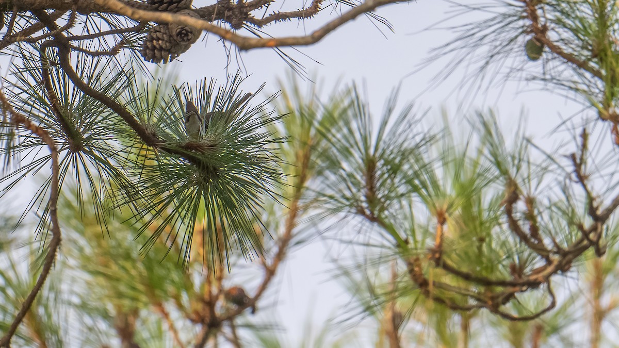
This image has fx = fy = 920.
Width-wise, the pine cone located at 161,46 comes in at 0.05 m.
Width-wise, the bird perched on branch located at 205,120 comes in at 0.05 m.
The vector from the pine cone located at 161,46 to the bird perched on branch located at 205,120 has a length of 0.12 m.
